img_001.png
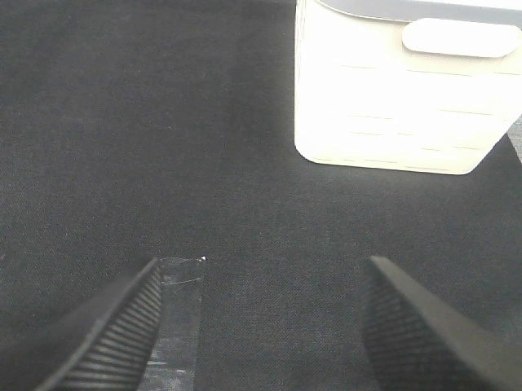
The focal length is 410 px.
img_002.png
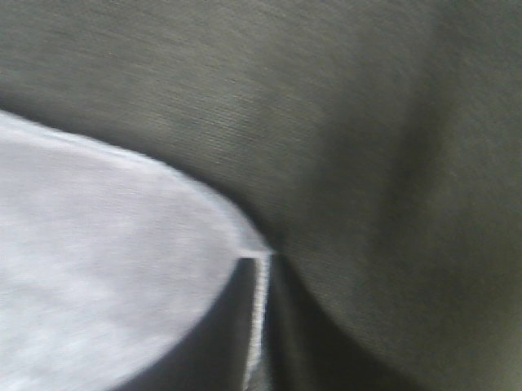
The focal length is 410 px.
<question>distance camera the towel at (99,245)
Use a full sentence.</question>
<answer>The estimated depth of the towel at (99,245) from the camera is 0.161 metres.</answer>
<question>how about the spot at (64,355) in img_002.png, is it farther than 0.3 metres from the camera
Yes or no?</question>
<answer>no</answer>
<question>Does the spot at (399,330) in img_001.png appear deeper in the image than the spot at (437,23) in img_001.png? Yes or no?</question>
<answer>no</answer>
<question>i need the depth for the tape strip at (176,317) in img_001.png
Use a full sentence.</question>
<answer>The tape strip at (176,317) in img_001.png lies at roughly 0.363 metres from the camera.</answer>
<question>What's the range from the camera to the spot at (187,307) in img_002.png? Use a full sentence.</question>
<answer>The photo places the spot at (187,307) in img_002.png at a depth of 0.165 metres.</answer>
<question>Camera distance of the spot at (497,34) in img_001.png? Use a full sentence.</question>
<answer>The z-distance from the camera to the spot at (497,34) in img_001.png is 0.318 metres.</answer>
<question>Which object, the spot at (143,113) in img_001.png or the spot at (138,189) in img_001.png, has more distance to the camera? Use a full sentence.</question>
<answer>Between the spot at (143,113) in img_001.png and the spot at (138,189) in img_001.png, the one lying at greater depth is the spot at (143,113) in img_001.png.</answer>
